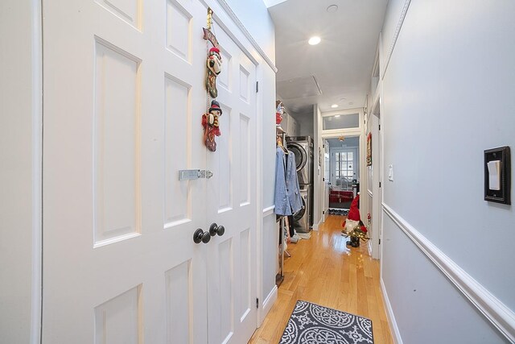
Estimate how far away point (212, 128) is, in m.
1.062
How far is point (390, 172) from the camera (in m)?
1.770
